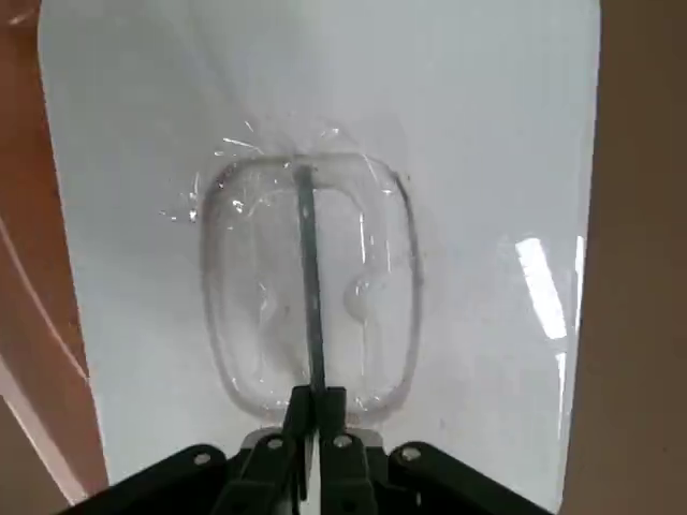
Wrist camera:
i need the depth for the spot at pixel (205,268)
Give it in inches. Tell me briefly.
Somewhere near 6.7 inches.

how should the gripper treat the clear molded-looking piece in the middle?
gently, without pressing hard

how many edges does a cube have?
12 edges

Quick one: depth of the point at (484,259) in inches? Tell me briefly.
Roughly 6.8 inches from the viewpoint.

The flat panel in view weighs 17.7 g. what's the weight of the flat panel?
The flat panel weighs 17.7 g.

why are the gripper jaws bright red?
They aren't red, the jaws are black.

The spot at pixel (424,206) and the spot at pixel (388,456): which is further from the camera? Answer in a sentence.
The spot at pixel (424,206) sits farther back.

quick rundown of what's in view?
A white panel, a clear glossy rounded shape on it, a thin dark strip, black gripper jaws and a brown surface.

